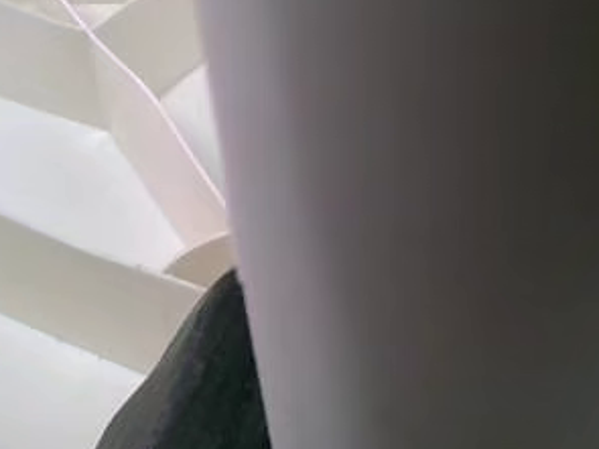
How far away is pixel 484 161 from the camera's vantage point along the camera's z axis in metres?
0.048

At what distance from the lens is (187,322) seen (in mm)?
72

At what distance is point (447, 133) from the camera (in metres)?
0.048

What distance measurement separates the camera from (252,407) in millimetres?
63

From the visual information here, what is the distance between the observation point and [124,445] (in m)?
0.063

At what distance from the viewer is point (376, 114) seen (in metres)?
0.050

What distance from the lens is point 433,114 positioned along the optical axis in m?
0.048

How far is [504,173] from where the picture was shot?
48mm
